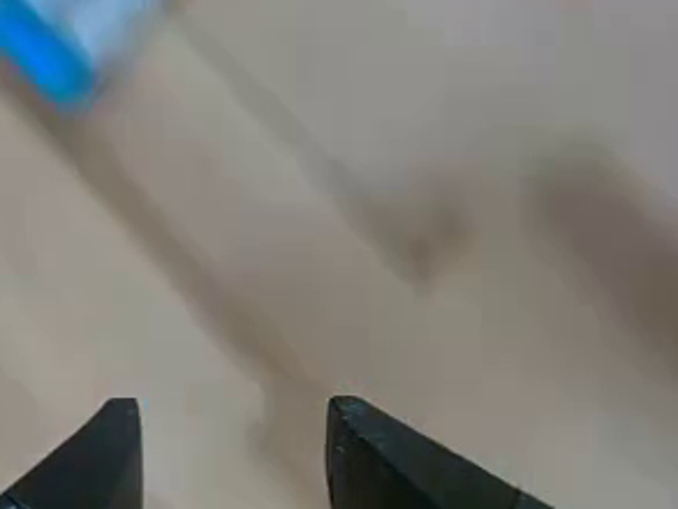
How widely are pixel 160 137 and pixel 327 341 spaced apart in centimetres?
6.1

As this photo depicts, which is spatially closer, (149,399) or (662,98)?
(662,98)

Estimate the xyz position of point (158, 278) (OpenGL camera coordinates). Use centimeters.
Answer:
(-4.4, -0.6, -17.9)

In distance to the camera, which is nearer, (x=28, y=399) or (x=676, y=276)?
(x=676, y=276)

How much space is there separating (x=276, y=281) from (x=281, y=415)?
0.032 metres

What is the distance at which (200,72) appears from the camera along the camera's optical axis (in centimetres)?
17.3

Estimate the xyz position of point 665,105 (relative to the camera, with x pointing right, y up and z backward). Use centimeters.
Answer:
(5.9, 2.7, -15.8)

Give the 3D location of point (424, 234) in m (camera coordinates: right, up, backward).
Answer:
(0.017, 0.004, -0.168)

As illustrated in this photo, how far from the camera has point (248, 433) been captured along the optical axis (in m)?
0.178

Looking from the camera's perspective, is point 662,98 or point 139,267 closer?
point 662,98

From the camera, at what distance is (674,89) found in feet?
0.517

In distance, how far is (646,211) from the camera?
16.0 cm

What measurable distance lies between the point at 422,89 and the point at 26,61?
0.090 metres

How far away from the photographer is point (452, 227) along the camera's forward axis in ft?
0.546

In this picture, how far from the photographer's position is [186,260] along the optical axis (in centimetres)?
17.7

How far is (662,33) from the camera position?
0.516 feet

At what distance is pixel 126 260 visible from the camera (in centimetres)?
18.0

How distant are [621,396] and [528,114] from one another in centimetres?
5.9

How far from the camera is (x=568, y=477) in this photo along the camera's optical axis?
16.7cm

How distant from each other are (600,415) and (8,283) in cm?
14.3

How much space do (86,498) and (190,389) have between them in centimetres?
11.2
